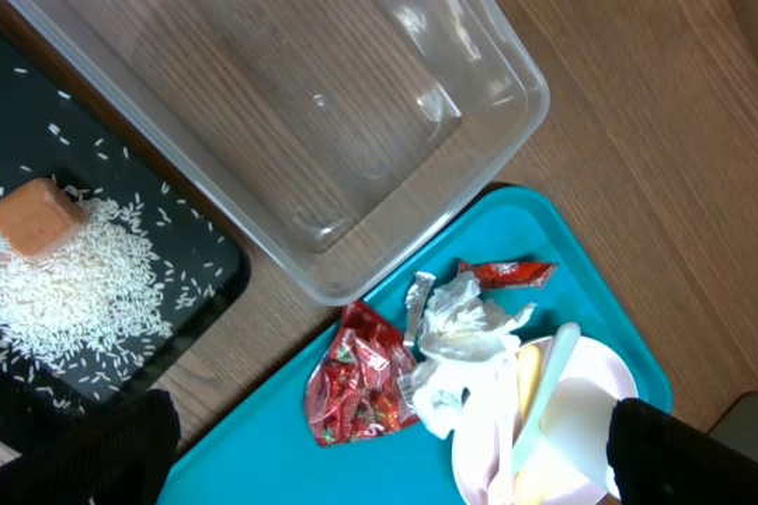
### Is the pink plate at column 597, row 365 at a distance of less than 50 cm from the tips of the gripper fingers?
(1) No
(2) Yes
2

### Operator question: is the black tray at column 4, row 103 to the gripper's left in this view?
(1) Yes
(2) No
1

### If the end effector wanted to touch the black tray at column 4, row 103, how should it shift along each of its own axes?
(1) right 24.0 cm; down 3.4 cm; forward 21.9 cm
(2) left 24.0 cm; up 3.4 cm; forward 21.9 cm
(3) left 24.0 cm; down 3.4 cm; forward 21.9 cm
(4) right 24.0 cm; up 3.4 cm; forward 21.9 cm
2

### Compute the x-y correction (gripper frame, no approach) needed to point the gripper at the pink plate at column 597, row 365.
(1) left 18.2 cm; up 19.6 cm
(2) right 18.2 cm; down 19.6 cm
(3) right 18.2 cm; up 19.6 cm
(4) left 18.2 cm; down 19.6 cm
2

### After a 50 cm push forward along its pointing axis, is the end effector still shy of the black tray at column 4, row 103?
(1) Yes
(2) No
2

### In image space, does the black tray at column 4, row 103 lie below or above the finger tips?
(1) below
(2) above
2

